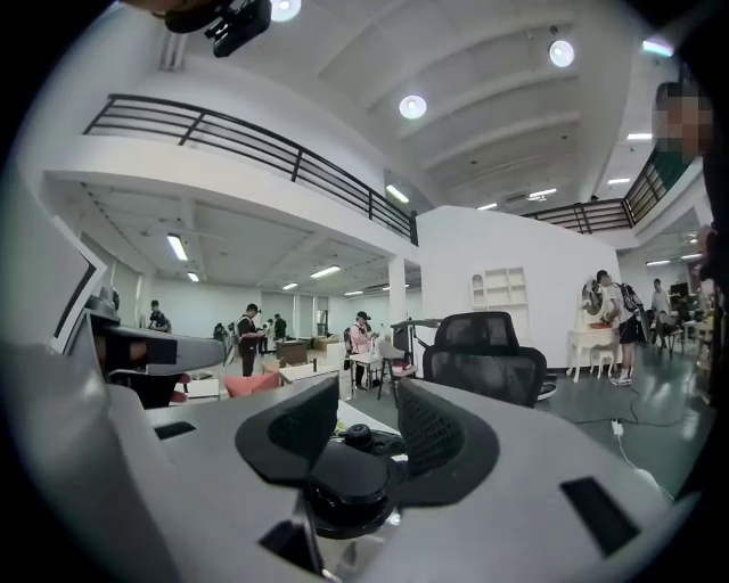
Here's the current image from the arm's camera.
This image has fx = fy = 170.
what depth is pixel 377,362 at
Maybe 2.70 m.

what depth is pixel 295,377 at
Maybe 2.04 m.

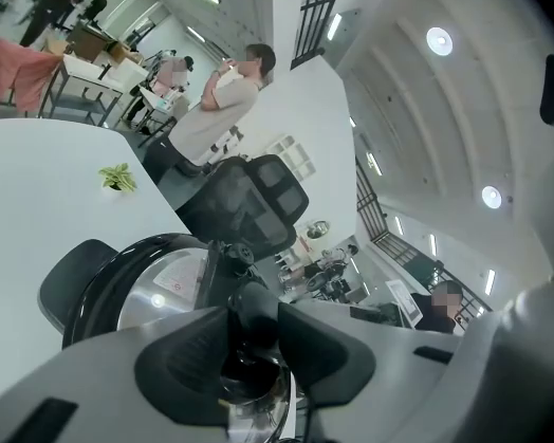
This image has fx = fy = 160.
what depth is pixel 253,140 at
Maybe 3.41 m.

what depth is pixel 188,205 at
Maybe 0.73 m.

